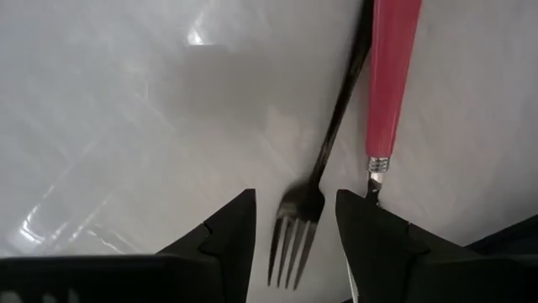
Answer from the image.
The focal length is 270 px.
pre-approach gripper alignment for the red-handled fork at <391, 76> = Right 2.1 inches / up 1.8 inches.
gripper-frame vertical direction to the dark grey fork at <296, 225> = Down.
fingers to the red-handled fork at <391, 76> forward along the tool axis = 2.2 inches.
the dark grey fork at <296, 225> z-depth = 8.2 inches.
